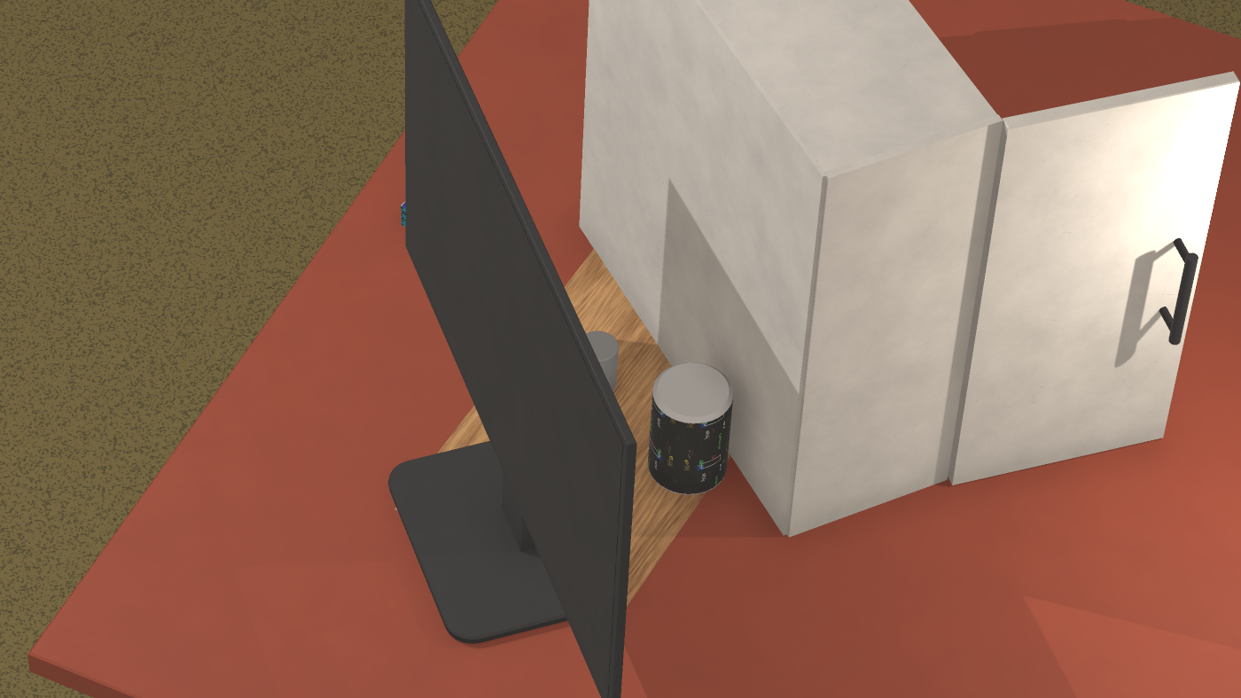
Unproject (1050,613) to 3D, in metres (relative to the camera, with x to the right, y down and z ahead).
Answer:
(0.392, 0.241, 3.569)

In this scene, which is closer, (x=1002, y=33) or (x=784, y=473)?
(x=784, y=473)

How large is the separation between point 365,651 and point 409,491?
0.183m

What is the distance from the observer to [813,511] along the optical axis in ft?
11.828

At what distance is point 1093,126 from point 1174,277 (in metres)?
0.247

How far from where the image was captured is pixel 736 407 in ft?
11.897

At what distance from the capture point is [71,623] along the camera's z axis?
138.52 inches

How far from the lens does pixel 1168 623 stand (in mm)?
3566

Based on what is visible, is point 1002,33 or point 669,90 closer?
point 669,90

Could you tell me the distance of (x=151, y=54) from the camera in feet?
17.039

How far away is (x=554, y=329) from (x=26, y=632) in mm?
1507

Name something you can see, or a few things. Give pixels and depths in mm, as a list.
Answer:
- monitor [528,387]: 3355 mm

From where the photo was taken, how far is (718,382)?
359.4 cm

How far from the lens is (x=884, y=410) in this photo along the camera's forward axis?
354.3 cm

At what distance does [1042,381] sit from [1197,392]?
0.236 meters

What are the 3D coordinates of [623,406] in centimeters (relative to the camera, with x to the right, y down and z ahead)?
(0.3, 5.4, 371.6)

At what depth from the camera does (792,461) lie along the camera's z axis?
3.540 meters

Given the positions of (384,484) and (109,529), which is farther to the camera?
(109,529)
